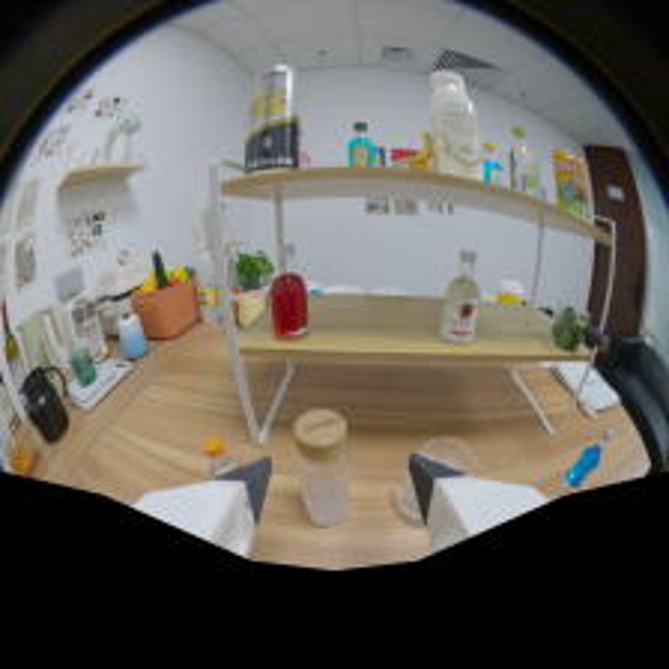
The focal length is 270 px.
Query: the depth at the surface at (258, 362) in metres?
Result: 0.543
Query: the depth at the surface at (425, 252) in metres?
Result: 1.919
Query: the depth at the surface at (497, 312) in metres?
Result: 0.358
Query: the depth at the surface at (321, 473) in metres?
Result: 0.179
